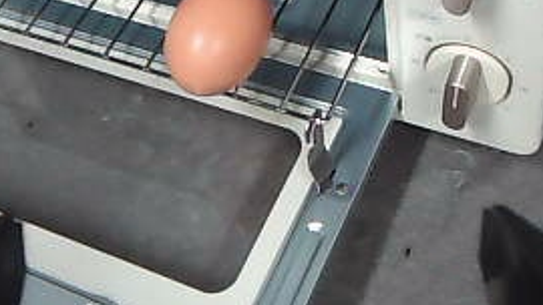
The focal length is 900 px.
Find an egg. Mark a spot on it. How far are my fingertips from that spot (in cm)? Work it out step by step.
Where the fingertips would meet: at (258, 238), depth: about 12.3 cm
Egg: at (220, 29), depth: about 40.3 cm
Forward = object depth - fingertip depth = 40.3 - 12.3 = 28.0 cm
Right of the fingertips: about -1.5 cm
Down from the fingertips: about -2.6 cm
Straight-line distance = sqrt(forward^2 + right^2 + down^2) = sqrt(28.0^2 + (-1.5)^2 + (-2.6)^2) = 28.2 cm
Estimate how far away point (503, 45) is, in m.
0.36
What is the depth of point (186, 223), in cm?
44.9
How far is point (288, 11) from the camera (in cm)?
50.9
